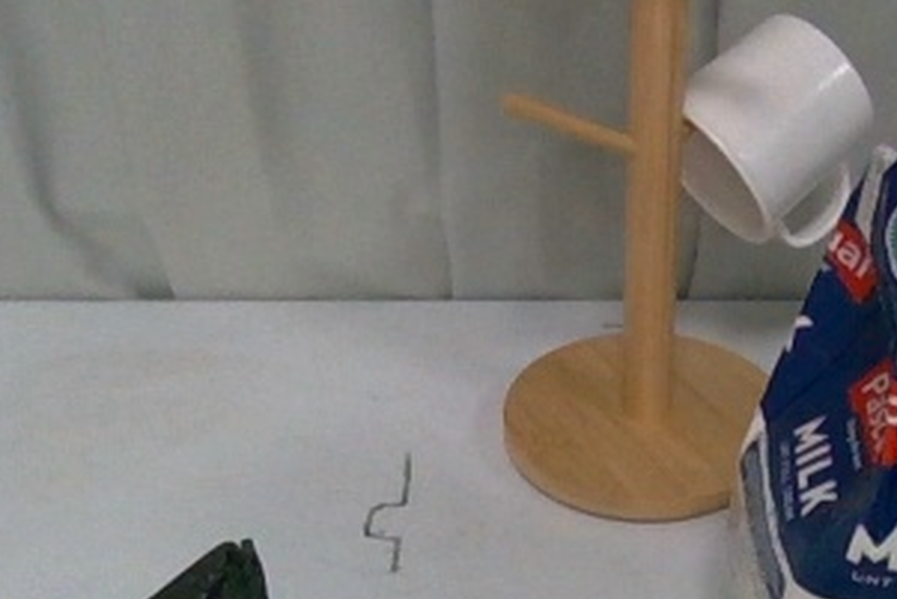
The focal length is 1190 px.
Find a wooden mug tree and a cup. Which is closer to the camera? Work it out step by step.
Wooden mug tree: at (627, 427), depth: about 52.2 cm
Cup: at (779, 114), depth: about 46.2 cm
Depths: 46.2 < 52.2
Closer: cup
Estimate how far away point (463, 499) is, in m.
0.502
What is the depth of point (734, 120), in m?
0.459
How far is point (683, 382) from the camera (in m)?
0.551
